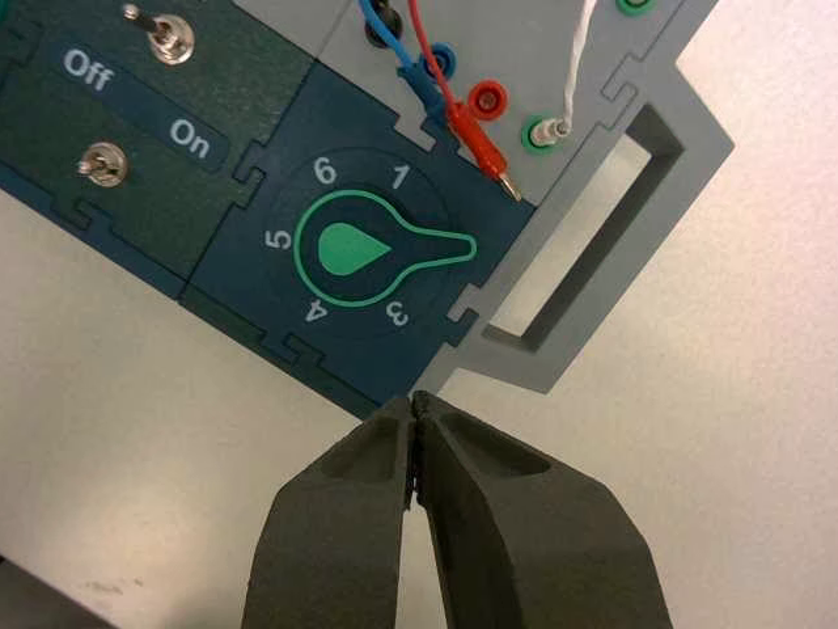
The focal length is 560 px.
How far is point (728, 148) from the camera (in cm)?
20.0
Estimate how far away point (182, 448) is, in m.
0.33
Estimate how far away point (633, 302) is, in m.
0.30
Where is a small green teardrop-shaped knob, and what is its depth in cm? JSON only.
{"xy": [360, 249], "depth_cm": 19.6}
